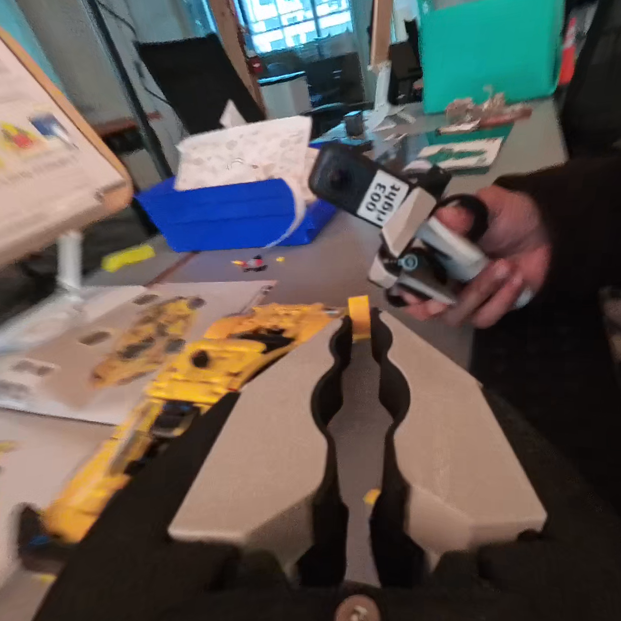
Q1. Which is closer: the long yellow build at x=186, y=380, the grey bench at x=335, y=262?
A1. the long yellow build

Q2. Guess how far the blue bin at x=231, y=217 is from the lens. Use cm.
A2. about 63.0cm

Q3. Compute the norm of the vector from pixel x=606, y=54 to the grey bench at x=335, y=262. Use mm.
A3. about 1120mm

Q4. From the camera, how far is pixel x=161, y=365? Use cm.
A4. about 40.2cm

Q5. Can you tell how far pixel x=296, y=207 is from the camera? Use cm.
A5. about 54.9cm

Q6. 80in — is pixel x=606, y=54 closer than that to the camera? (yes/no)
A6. yes

